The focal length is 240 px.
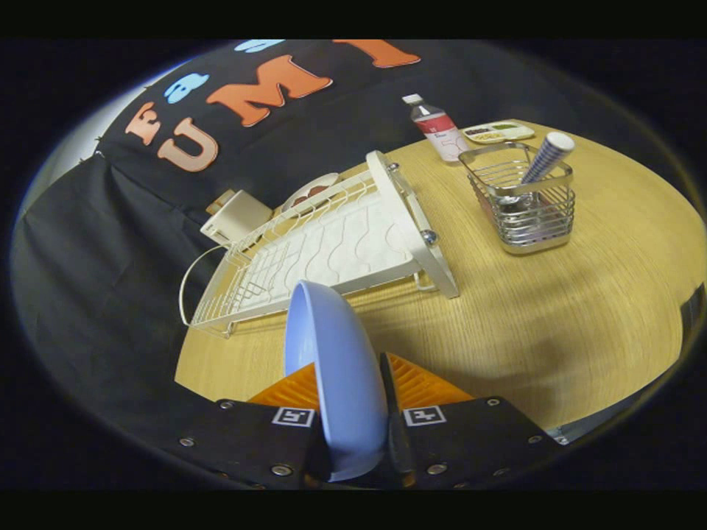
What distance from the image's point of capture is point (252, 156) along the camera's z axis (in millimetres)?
682

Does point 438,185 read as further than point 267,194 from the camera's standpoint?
No

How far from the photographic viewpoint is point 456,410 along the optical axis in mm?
68

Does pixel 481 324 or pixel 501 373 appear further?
pixel 481 324

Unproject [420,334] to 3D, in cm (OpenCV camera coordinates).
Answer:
(7.0, 8.4, 23.8)

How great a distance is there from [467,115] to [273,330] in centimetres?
78.2

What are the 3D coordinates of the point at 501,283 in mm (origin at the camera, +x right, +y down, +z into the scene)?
(152, 20, 215)

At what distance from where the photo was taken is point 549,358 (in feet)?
0.466

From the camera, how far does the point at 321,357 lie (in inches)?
3.72

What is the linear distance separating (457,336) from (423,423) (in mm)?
169

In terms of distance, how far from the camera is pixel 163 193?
0.763m

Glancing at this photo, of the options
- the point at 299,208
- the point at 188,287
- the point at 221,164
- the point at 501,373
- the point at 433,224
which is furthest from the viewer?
the point at 188,287

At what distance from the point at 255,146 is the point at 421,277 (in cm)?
72.0

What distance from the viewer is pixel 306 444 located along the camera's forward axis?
0.055 m

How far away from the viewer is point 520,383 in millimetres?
146

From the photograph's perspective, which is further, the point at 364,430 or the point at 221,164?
the point at 221,164

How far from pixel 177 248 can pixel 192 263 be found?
110 millimetres

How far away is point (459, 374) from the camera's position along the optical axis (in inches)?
7.35

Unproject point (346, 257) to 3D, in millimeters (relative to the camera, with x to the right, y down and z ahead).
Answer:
(-11, -14, 367)

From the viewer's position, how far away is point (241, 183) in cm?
77.4

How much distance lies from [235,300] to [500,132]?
70.1 cm

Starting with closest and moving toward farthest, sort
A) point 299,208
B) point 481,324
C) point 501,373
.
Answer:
point 501,373 < point 481,324 < point 299,208

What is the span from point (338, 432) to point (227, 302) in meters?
0.523
